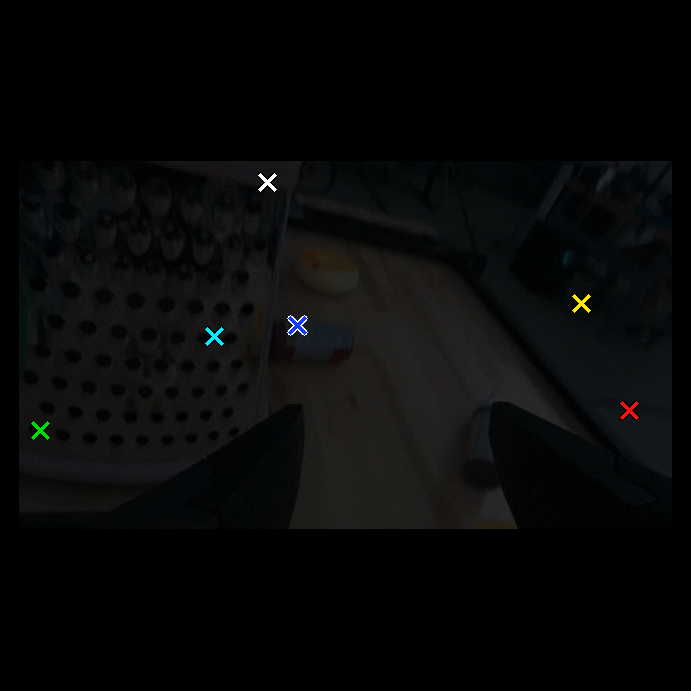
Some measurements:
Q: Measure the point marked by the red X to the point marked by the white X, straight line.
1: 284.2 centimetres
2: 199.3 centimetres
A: 1
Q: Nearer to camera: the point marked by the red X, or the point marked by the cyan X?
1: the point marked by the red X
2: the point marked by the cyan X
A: 2
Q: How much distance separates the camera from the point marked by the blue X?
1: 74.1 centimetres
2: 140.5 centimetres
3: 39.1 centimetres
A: 3
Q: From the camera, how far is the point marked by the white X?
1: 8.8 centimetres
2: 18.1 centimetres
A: 2
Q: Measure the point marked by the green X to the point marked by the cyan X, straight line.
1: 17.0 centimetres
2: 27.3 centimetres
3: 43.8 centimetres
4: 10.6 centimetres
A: 4
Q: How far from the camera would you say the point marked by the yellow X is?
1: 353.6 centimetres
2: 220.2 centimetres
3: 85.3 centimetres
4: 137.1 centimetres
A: 1
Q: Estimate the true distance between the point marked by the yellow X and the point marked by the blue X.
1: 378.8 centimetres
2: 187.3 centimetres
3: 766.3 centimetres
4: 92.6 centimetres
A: 1
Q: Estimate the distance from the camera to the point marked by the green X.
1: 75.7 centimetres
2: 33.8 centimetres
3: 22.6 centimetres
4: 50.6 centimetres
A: 3
